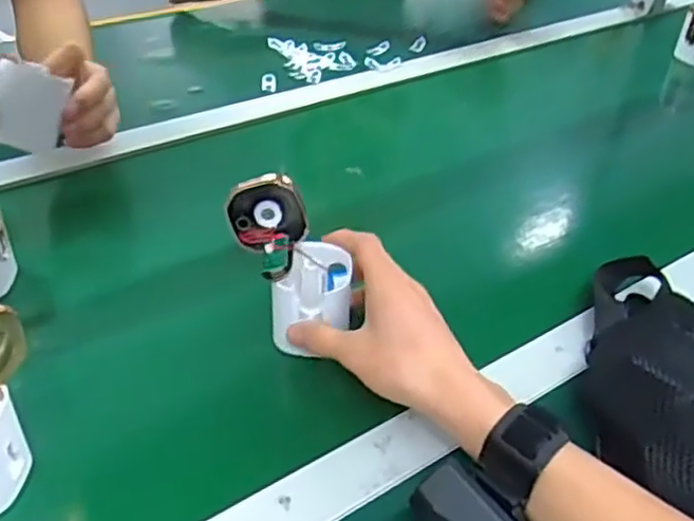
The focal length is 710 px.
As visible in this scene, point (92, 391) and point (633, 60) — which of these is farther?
point (633, 60)

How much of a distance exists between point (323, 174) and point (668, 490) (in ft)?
2.257

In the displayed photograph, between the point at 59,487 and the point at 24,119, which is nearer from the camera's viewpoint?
the point at 59,487

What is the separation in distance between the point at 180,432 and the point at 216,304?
98 mm

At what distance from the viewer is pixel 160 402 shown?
528mm

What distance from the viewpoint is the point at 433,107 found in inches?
35.56

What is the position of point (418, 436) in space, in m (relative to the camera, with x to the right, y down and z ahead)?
(0.046, 0.113, 0.455)

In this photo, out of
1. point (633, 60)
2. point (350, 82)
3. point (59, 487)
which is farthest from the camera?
point (633, 60)

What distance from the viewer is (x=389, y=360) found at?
1.411 ft

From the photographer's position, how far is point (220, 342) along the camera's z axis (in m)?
0.543

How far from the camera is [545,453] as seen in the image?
14.90 inches

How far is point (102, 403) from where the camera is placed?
51.2 centimetres

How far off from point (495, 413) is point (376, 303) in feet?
0.343

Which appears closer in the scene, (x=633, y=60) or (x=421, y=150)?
(x=421, y=150)

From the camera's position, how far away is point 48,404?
19.48 inches

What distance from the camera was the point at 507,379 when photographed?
0.516 meters

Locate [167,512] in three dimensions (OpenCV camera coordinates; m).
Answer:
(-0.129, 0.181, 0.518)

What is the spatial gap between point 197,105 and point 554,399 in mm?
529

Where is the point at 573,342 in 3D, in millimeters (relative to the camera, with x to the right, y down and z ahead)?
(166, 60, 516)

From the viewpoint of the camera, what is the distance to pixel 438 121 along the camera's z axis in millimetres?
907

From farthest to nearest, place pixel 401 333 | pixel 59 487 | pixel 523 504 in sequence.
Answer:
pixel 59 487
pixel 401 333
pixel 523 504

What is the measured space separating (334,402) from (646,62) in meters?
0.852

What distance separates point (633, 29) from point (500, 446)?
3.015 ft
